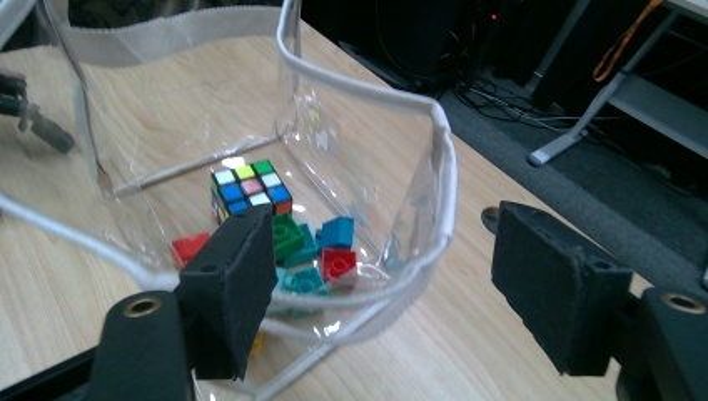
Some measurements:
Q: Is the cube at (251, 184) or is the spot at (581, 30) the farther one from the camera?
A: That's the spot at (581, 30).
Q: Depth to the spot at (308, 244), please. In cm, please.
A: It's roughly 33.4 centimetres from the lens.
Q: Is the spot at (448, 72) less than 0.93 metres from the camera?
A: no
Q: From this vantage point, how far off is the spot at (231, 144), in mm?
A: The spot at (231, 144) sits about 430 millimetres away.
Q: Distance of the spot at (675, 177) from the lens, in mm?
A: Somewhere near 1708 millimetres.
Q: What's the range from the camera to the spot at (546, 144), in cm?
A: 173.0 centimetres.
